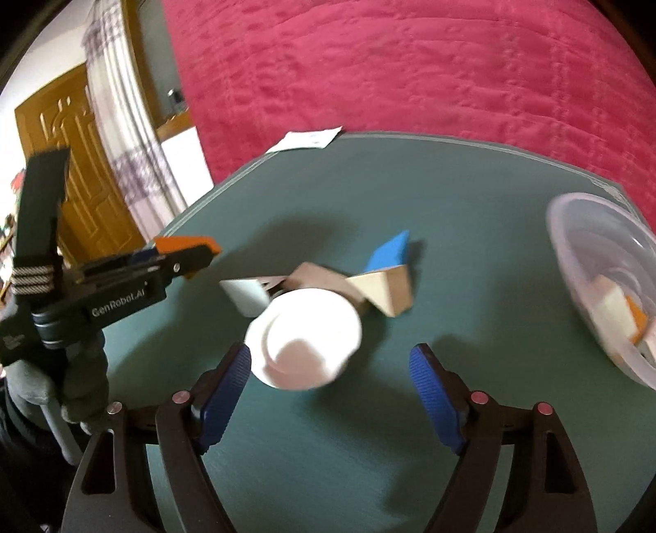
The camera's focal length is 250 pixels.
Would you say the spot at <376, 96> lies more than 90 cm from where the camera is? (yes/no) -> no
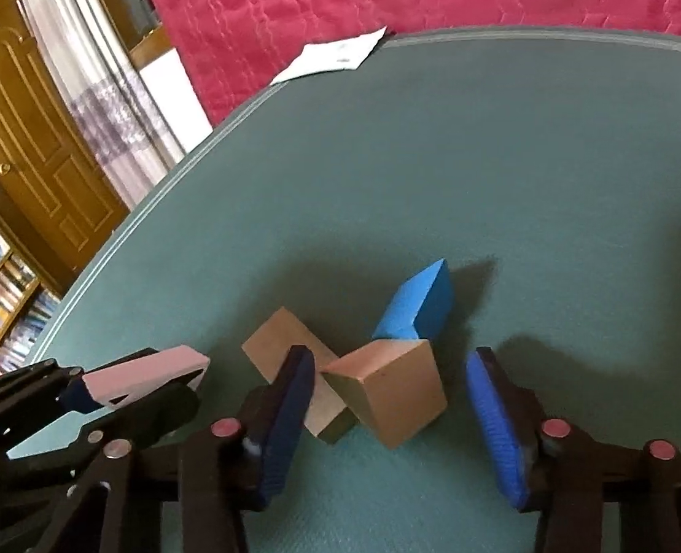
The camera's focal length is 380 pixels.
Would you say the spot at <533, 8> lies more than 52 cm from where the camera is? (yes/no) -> no
